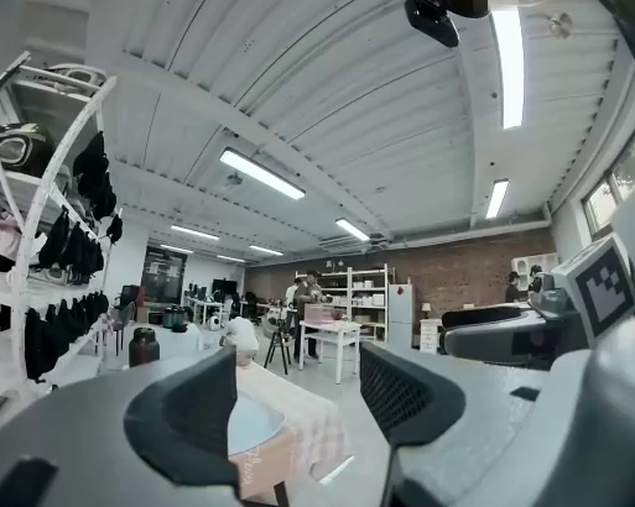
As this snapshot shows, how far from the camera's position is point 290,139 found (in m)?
1.989

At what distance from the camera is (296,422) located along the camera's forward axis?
0.484 m

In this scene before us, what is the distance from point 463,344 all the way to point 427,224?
4.764m

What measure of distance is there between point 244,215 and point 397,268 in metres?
3.974

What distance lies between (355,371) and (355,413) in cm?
116.0

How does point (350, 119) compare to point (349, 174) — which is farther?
point (349, 174)

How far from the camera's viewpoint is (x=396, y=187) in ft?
9.356

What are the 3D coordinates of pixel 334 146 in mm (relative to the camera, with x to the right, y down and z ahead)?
(228, -1306, 2109)

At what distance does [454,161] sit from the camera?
2.113 m

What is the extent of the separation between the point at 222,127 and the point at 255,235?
375.6cm

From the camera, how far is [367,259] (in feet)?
16.968

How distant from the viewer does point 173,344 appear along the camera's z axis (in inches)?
61.65

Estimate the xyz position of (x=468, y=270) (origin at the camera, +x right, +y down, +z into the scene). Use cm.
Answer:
(349.4, 37.9, 373.8)

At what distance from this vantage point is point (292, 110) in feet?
5.276

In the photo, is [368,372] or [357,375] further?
[357,375]

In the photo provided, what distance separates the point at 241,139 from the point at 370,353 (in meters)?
2.513

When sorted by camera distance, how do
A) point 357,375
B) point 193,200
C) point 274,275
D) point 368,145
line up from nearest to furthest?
1. point 368,145
2. point 357,375
3. point 193,200
4. point 274,275

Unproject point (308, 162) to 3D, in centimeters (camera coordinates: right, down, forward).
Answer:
(-10.0, -119.8, 231.6)

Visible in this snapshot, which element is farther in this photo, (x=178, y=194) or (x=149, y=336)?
(x=178, y=194)

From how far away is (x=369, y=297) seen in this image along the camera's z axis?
450.0cm

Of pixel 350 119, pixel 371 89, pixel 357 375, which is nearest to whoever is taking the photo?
pixel 371 89

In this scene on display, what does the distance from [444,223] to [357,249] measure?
2330 mm

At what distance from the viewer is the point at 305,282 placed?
3.405 meters
